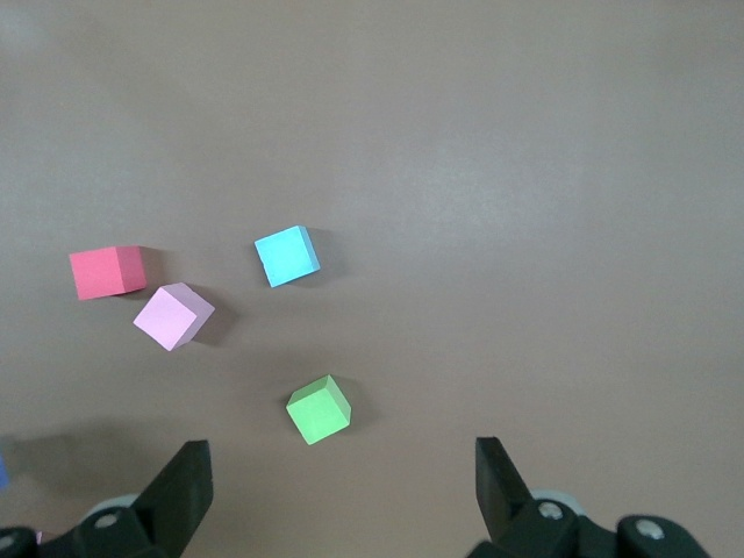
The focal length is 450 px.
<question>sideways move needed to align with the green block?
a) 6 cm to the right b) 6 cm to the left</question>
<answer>b</answer>
